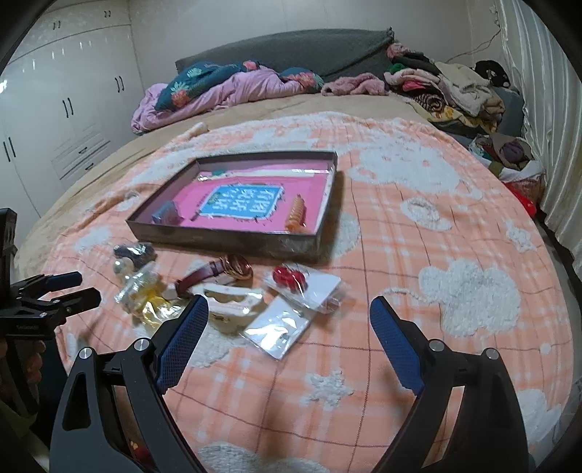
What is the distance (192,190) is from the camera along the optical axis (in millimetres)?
401

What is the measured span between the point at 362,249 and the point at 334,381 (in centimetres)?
14.3

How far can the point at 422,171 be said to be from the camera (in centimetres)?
36.1

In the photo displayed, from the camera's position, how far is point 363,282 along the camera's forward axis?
20.8 centimetres

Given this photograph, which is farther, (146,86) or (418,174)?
(146,86)

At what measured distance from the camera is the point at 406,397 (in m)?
0.124

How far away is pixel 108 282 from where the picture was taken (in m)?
0.251

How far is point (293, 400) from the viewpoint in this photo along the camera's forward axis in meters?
0.141

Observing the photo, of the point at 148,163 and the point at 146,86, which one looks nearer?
the point at 148,163

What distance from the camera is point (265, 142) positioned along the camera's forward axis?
553 millimetres

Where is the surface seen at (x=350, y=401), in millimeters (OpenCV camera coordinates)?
(47, 124, 133)

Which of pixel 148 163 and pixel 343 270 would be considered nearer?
pixel 343 270

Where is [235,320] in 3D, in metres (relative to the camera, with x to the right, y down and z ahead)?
(-0.049, 0.074, 0.191)

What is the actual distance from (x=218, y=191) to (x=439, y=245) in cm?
35.2

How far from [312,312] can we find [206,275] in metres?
0.110

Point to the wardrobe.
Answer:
(72, 91)

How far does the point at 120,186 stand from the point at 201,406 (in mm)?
667

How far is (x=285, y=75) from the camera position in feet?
4.163
